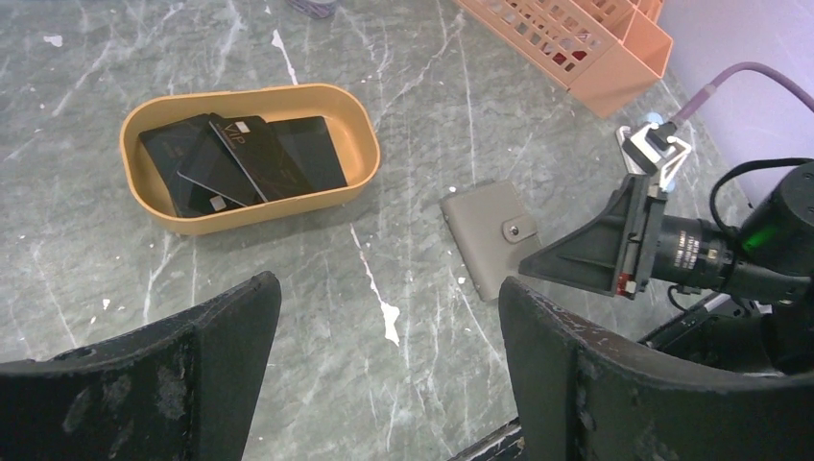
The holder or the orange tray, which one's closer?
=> The orange tray
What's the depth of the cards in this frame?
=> 32.5 cm
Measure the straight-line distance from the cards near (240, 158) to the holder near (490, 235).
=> 23.4 cm
